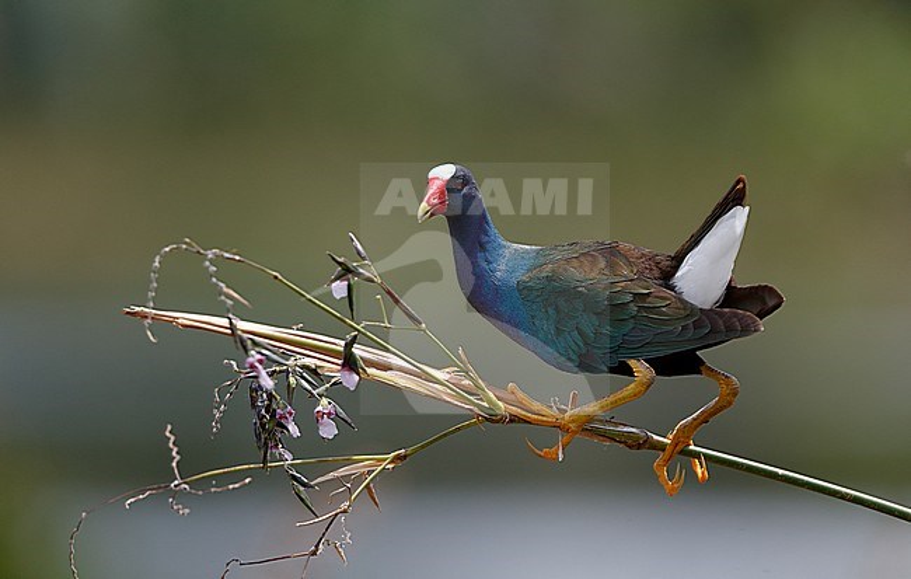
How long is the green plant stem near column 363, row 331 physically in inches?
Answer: 9.0 inches
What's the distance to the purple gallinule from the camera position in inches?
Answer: 44.9 inches
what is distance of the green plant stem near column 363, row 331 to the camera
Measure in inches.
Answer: 42.5 inches
